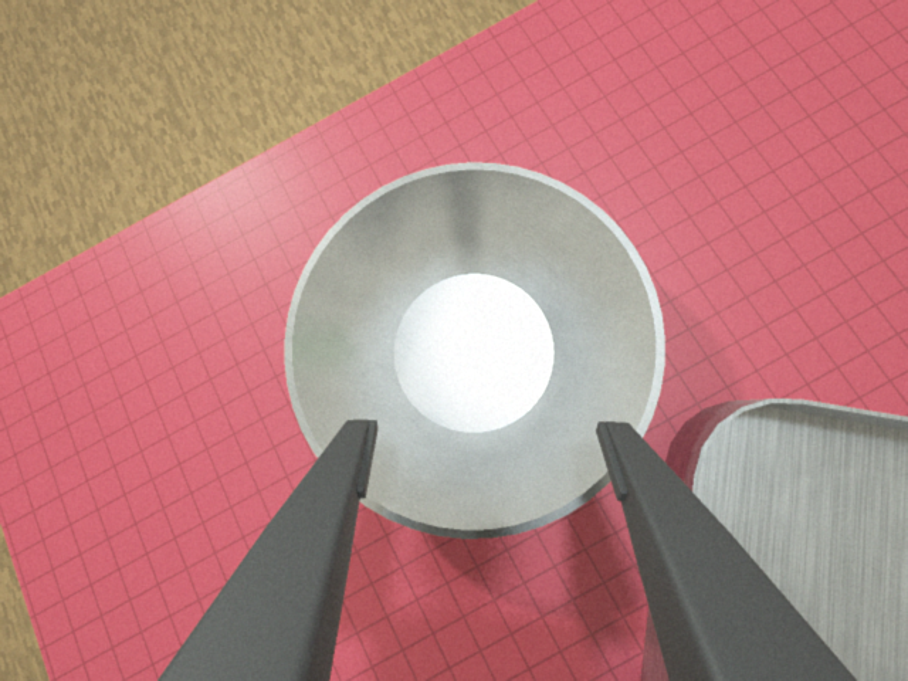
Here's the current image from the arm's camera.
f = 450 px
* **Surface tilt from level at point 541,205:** 49 deg
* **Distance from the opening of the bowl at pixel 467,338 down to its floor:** 4 cm
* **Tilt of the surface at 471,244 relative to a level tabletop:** 47 deg
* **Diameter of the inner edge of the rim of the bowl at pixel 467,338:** 14 cm
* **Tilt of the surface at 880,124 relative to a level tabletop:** 0 deg
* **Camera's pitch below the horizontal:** 80 deg
